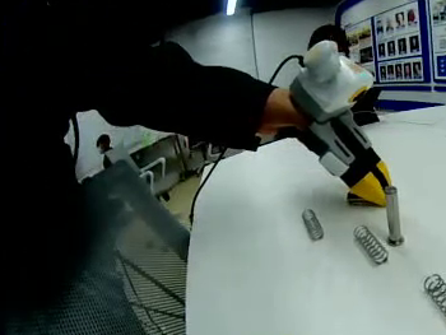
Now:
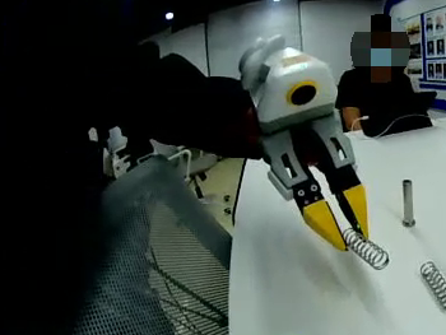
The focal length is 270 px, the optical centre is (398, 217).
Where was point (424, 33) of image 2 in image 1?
[375, 36]
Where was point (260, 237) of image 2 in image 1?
[215, 228]
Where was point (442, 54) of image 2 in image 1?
[394, 55]
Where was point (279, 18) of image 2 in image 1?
[234, 32]
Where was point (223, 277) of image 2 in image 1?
[184, 268]
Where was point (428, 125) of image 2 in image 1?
[375, 120]
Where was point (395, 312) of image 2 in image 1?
[332, 271]
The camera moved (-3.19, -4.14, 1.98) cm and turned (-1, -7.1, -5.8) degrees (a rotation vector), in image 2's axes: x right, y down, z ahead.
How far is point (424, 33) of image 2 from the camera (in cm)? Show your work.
Same point in image 1: (375, 36)
Lens distortion: too large to triangulate
Estimated depth ≈ 314.4 cm
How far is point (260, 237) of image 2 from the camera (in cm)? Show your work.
Same point in image 1: (215, 228)
Lens distortion: too large to triangulate
Estimated depth ≈ 32.7 cm
